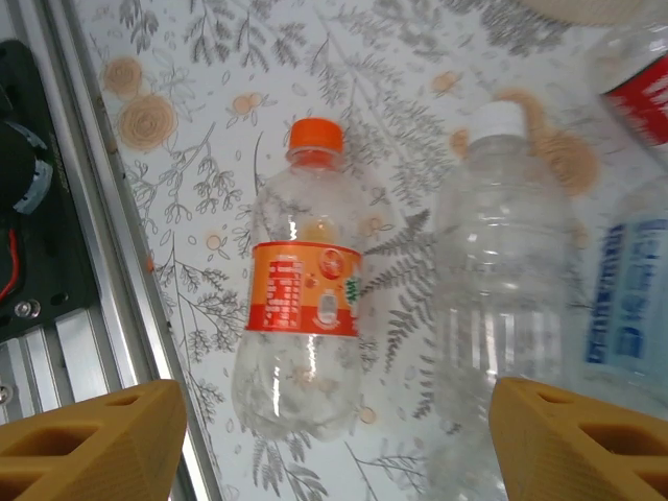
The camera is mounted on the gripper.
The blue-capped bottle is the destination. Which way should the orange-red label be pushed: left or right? right
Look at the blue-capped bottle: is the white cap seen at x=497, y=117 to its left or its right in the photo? left
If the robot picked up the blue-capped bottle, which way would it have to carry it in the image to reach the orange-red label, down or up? up
